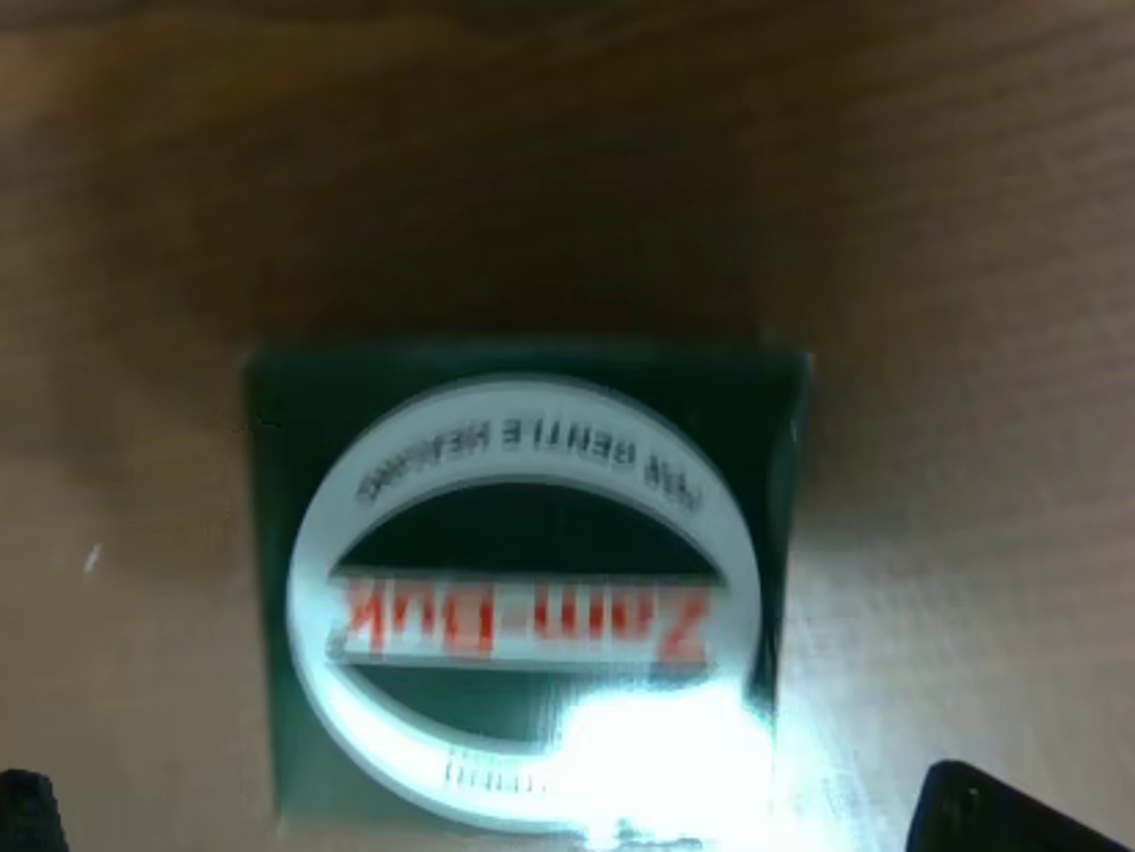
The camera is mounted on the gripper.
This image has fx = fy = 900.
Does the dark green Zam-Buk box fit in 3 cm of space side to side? no
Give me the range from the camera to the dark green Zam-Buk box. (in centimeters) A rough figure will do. 10 cm
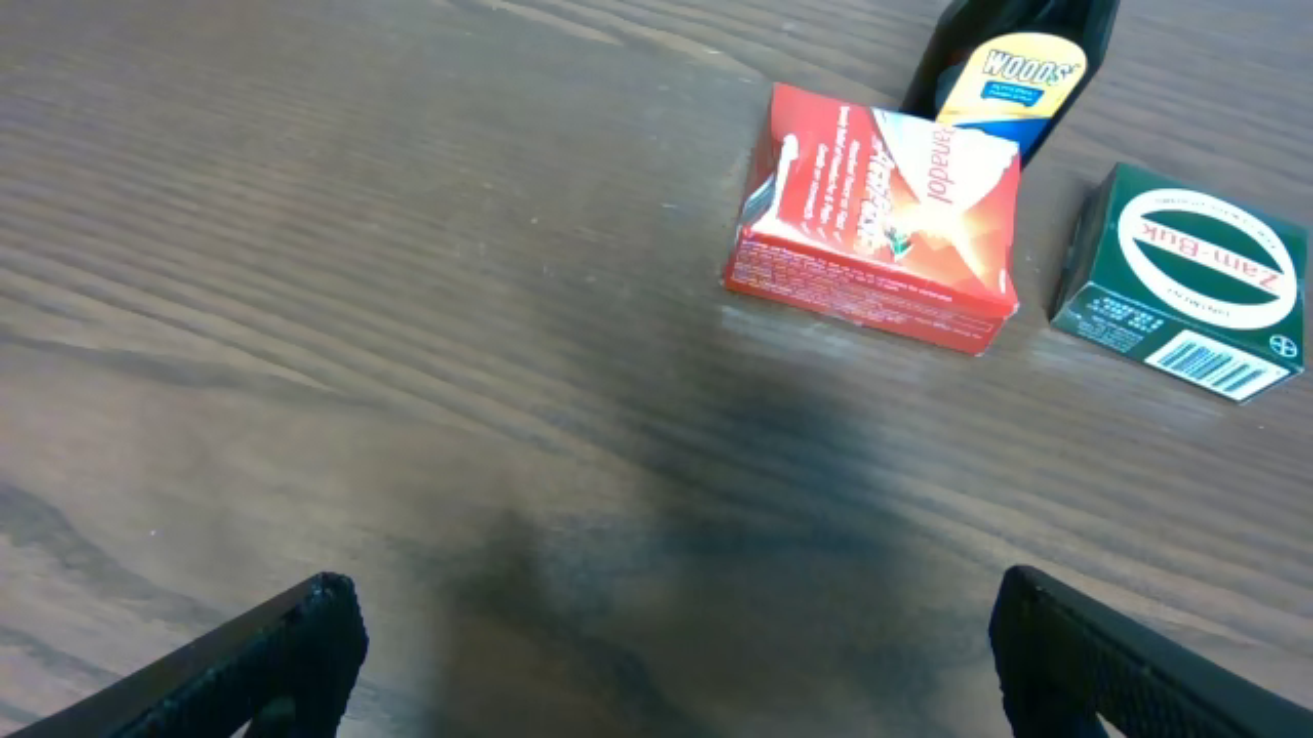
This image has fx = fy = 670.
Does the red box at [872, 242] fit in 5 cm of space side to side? no
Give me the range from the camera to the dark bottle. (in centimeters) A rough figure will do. 20 cm
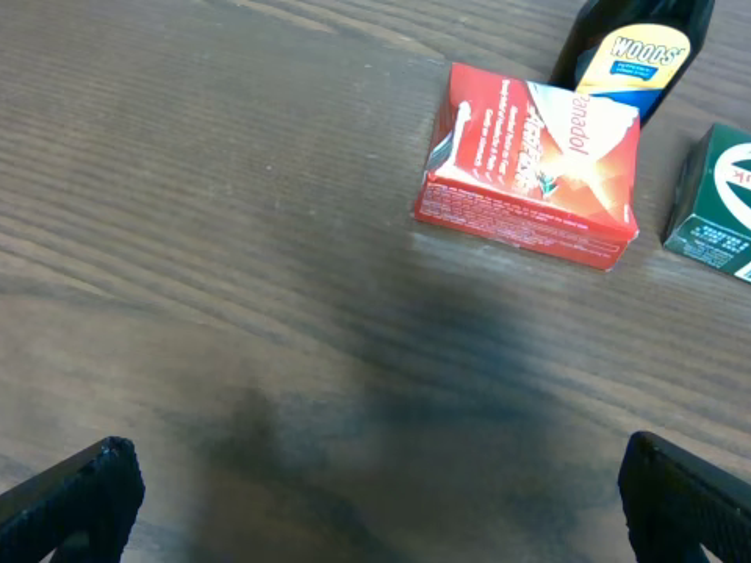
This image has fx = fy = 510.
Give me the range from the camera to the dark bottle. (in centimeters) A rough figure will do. 20 cm
